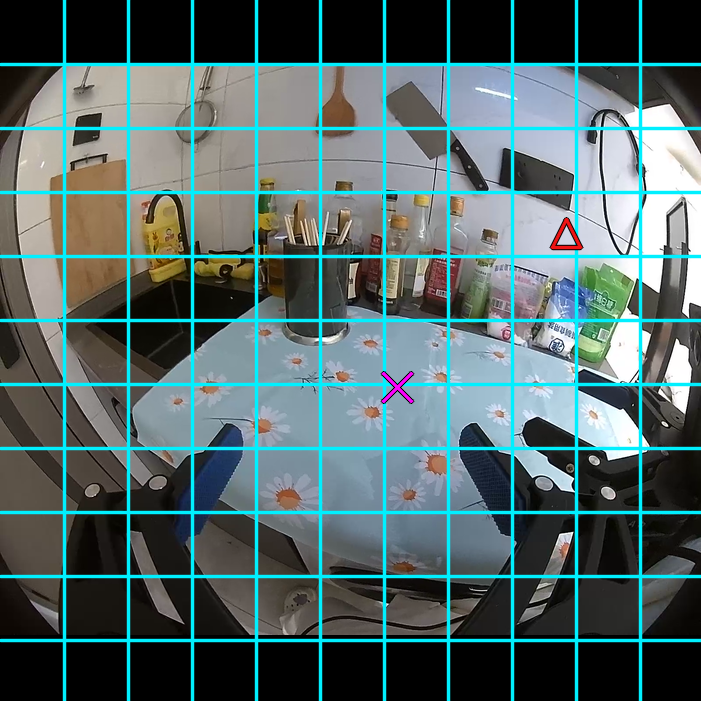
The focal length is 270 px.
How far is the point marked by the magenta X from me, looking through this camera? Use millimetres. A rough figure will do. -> About 366 mm
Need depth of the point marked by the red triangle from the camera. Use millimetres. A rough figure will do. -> About 405 mm
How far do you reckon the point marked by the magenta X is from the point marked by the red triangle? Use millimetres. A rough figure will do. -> About 514 mm
